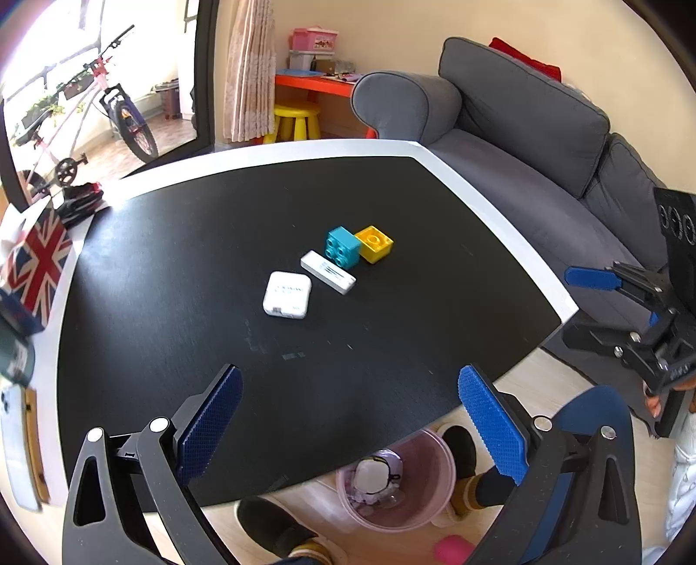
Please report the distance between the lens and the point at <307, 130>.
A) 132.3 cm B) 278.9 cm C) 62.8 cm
A
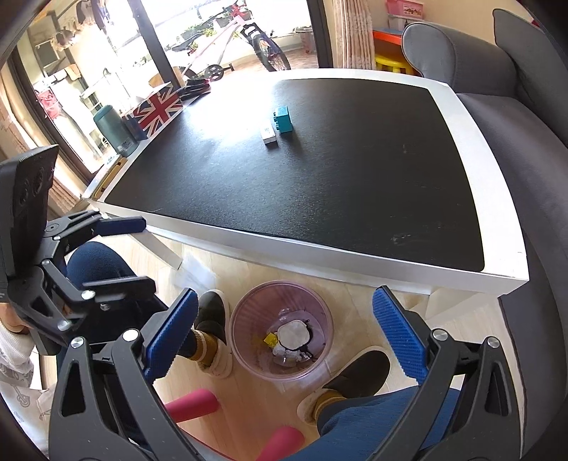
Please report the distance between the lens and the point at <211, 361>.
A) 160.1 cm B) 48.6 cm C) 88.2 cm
B
